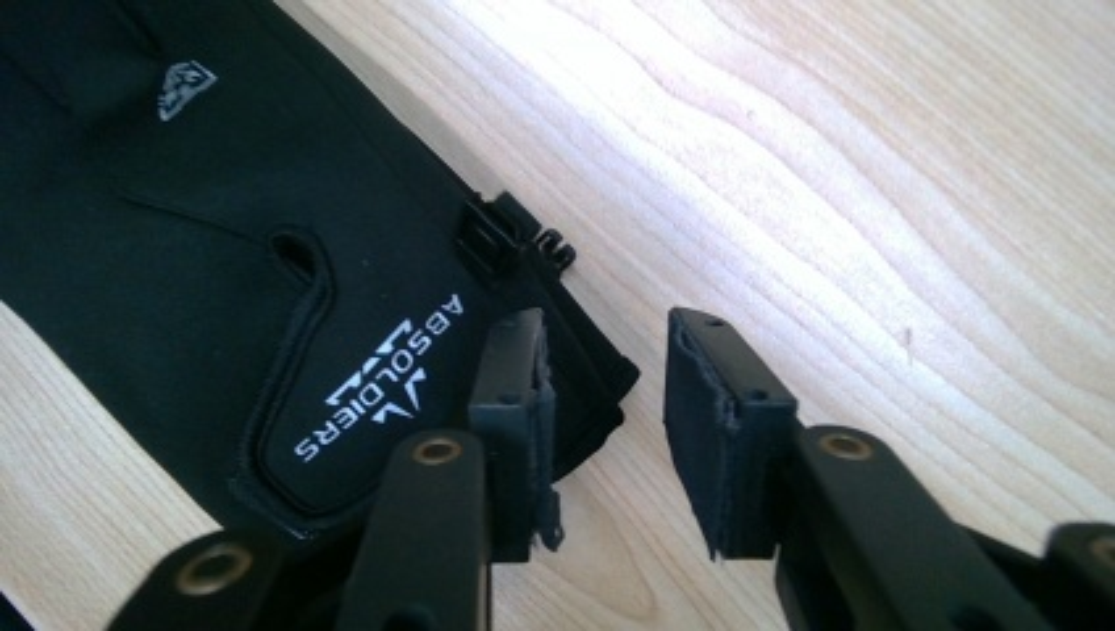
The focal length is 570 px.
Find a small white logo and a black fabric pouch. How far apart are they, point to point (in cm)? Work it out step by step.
Small white logo: at (188, 82), depth ≈ 13.9 cm
Black fabric pouch: at (264, 272), depth ≈ 13.2 cm
Gap across the image ≈ 5.2 cm
Depth gap = 13.9 − 13.2 = 0.7 cm
Total distance = √(gap across the image² + depth gap²) = √(5.2² + 0.7²) = 5.2 cm
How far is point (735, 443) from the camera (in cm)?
7.4
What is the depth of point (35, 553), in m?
0.151
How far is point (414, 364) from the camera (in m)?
0.118
